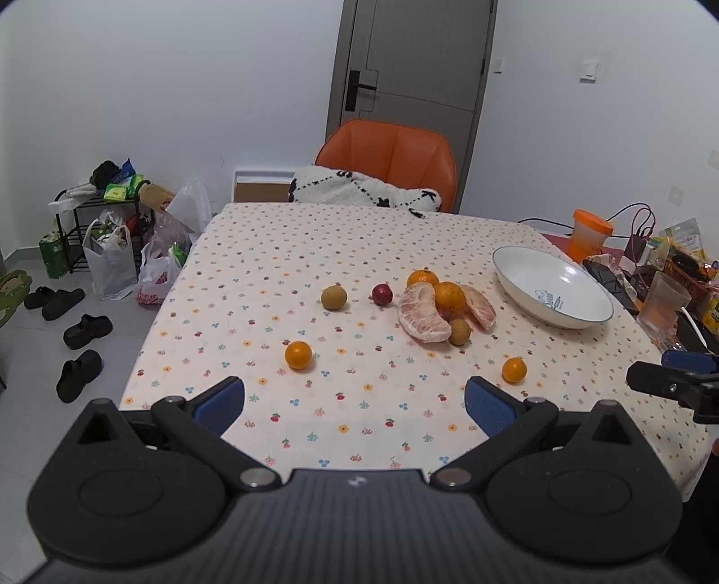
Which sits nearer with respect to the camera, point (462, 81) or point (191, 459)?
point (191, 459)

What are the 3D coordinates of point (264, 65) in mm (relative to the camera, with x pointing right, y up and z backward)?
(-485, 1222, -1383)

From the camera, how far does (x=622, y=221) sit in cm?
88.1

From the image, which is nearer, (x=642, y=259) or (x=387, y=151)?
(x=642, y=259)

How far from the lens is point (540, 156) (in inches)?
49.78

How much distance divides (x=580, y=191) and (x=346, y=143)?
36.60 inches

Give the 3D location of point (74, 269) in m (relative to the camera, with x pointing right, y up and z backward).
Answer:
(-1.822, 0.195, -1.569)

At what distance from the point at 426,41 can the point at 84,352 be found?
2271mm

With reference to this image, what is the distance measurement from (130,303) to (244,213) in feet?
4.290

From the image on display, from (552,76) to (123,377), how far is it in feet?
7.371

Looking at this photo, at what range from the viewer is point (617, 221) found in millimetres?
902

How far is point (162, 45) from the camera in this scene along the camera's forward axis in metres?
1.159

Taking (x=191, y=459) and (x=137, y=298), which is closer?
(x=191, y=459)

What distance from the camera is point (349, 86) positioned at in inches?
59.95

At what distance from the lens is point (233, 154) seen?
5.322ft

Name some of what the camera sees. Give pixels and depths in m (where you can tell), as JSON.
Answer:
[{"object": "brown longan", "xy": [334, 297], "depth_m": 0.359}, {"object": "glass", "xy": [665, 303]}, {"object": "red plum", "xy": [382, 294], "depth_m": 0.376}, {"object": "dotted tablecloth", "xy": [278, 269], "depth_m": 0.424}, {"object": "orange chair", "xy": [391, 164], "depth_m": 1.097}]

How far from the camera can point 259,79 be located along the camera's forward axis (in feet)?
4.661

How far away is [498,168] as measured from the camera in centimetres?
159.7
